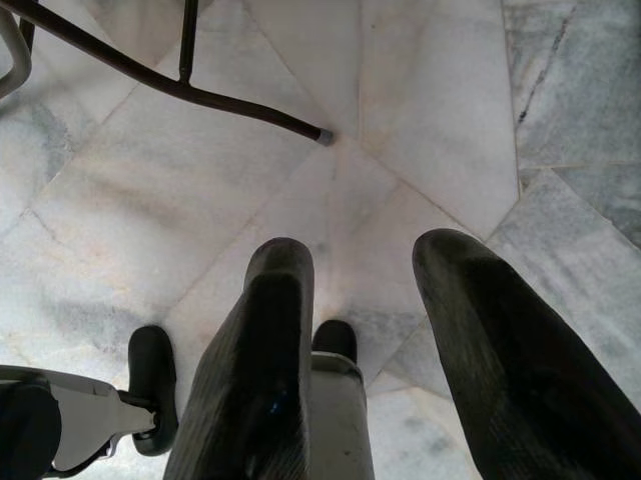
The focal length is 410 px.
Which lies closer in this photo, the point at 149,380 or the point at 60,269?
the point at 149,380

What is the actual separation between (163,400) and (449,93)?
66.8cm

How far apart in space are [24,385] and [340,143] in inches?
20.49

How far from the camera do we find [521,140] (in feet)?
2.175

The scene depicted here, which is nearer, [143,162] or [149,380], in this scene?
[149,380]

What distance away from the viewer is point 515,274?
7.5 centimetres

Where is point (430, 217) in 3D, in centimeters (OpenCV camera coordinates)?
(17.4, -3.2, 65.4)

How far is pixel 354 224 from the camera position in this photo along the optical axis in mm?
658

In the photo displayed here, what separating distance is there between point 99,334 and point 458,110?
69.9 centimetres

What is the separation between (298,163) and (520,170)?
1.185 ft

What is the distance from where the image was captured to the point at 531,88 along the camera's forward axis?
673 millimetres

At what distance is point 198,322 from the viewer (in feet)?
2.145

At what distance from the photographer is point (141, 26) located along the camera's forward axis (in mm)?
717

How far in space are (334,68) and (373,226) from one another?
0.282 m

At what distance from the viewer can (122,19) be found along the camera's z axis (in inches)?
28.40

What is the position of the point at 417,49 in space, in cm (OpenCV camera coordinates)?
(16.2, -32.2, 69.0)

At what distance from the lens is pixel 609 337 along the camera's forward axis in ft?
2.045

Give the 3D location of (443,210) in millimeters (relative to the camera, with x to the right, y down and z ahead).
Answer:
(195, -44, 654)

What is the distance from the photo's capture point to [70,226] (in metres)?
0.687

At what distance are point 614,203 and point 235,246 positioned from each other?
0.611m

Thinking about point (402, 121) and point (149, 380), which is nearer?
point (149, 380)
